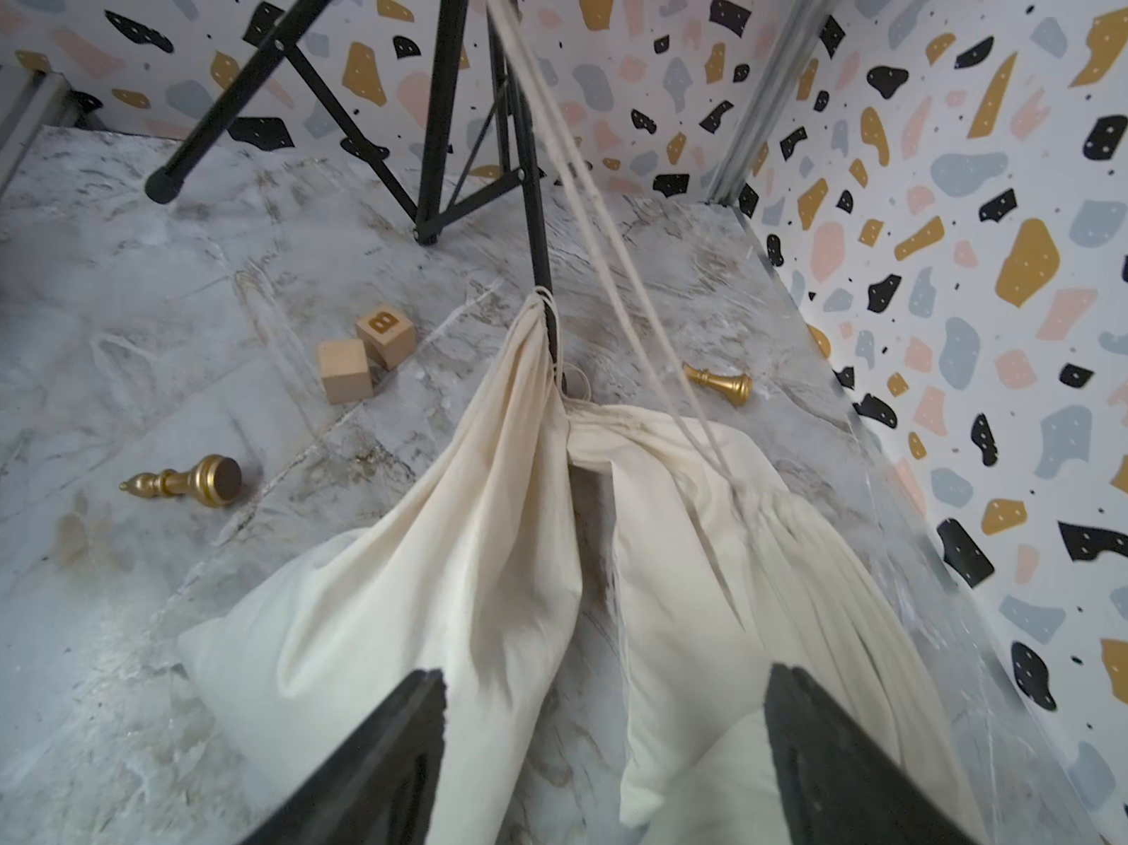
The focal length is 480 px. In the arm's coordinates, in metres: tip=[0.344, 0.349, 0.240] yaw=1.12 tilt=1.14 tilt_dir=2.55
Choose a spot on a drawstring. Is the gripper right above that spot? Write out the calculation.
Drawstring: pixel (619, 299)
Spot straight below the gripper: (513, 758)
Error right in the picture ≈ 0.062 m
Error up in the picture ≈ 0.369 m
Picture right, in the arm's axes = (cos(yaw), sin(yaw)) = (cos(1.12), sin(1.12)) = (0.436, 0.900)
Picture up, in the arm's axes = (-sin(yaw), cos(yaw)) = (-0.900, 0.436)
Move = error right · picture right + error up · picture up = 0.062 · (0.436, 0.900) + 0.369 · (-0.900, 0.436) = (-0.305, 0.217) m
New position = tip + move = (0.344, 0.349) + (-0.305, 0.217) = (0.039, 0.566) m
Length of the move = √((-0.305)² + 0.217²) = 0.374 m
Lined up (within 0.02 m)? 0.374 ≥ 0.02, so no
